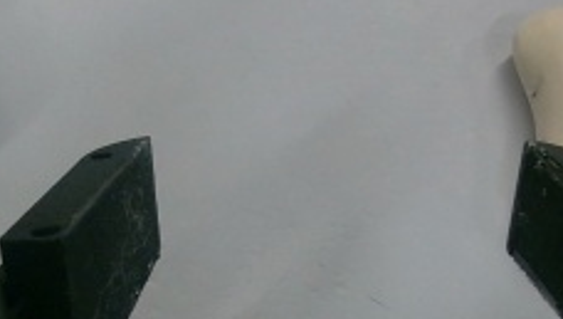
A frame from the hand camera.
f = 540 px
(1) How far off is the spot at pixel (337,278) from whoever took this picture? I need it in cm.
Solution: around 17.8 cm
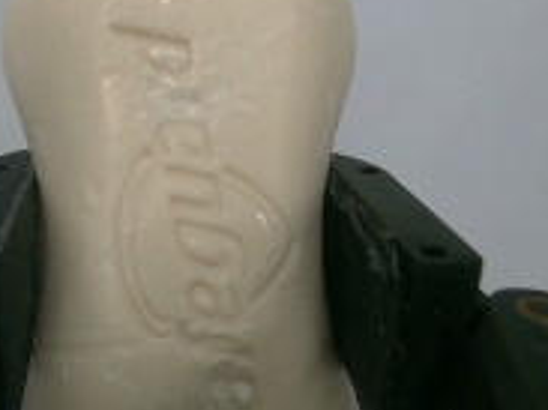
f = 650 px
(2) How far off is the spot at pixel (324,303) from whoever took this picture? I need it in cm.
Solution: around 9.4 cm
